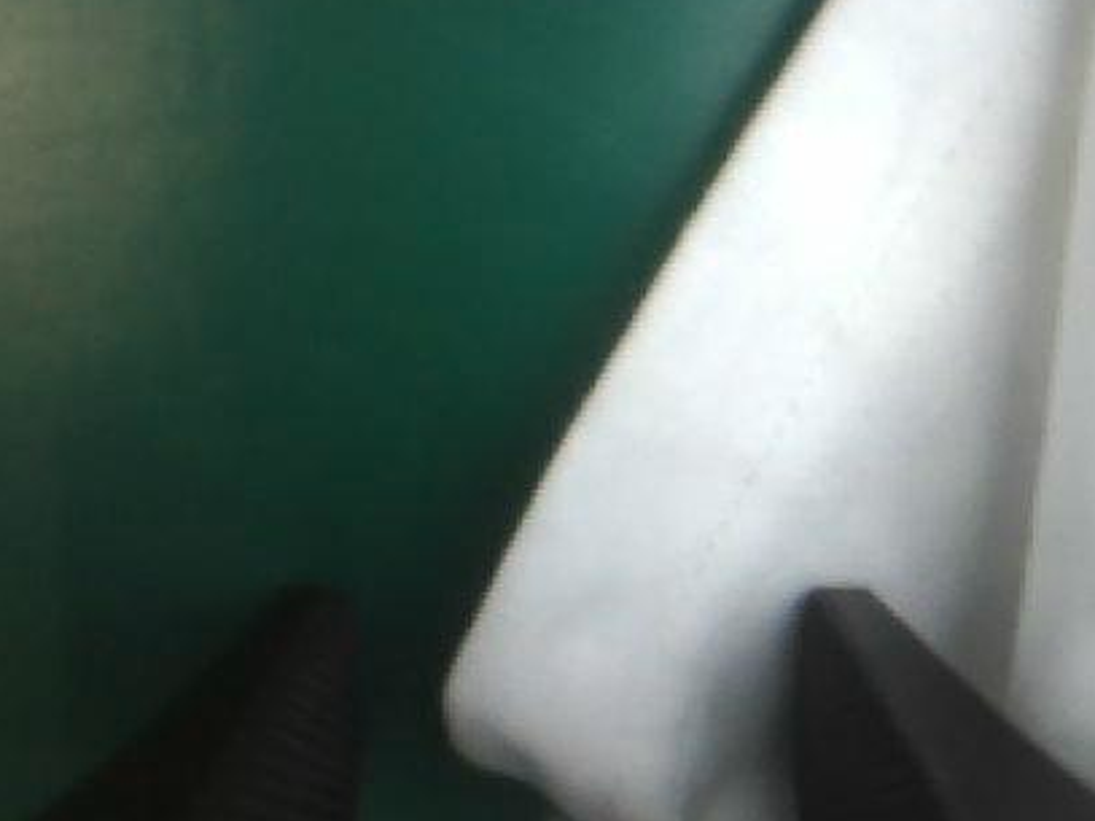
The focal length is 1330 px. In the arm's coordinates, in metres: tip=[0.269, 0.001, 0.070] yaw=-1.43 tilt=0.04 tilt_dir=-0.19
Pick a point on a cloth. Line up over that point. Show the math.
Cloth: pixel (1039, 329)
Where the gripper would land: (596, 678)
Error right in the picture ~ 0.040 m
Error up in the picture ~ 0.029 m
Picture right, in the arm's axes = (cos(yaw), sin(yaw)) = (cos(-1.43), sin(-1.43)) = (0.140, -0.990)
Picture up, in the arm's axes = (-sin(yaw), cos(yaw)) = (0.990, 0.140)
Move = error right * picture right + error up * picture up = 0.040 * (0.140, -0.990) + 0.029 * (0.990, 0.140) = (0.034, -0.036) m
Goal = tip + move = (0.269, 0.001) + (0.034, -0.036) = (0.303, -0.035) m
Distance to move = sqrt(0.034**2 + (-0.036)**2) = 0.050 m
Lined up before the move (within 0.02 m)? 0.050 >= 0.02, so no
